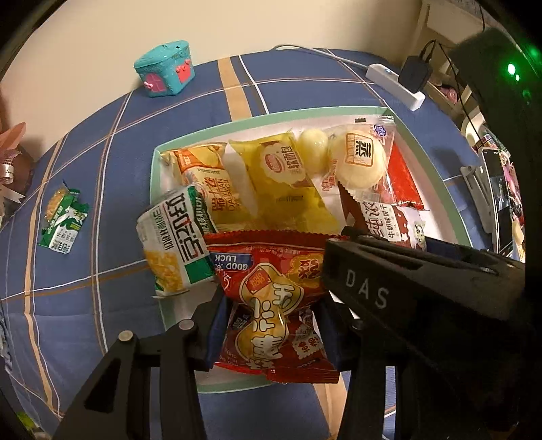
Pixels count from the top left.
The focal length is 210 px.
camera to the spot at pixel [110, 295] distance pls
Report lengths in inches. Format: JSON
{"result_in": 6.4}

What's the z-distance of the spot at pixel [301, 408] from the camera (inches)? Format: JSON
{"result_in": 5.1}

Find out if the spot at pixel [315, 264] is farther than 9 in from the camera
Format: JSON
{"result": false}

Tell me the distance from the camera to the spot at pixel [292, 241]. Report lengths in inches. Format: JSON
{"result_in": 3.9}

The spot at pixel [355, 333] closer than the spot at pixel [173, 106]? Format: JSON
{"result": true}

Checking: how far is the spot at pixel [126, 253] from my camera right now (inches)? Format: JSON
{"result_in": 7.0}

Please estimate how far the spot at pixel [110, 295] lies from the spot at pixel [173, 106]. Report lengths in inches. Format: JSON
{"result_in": 10.7}

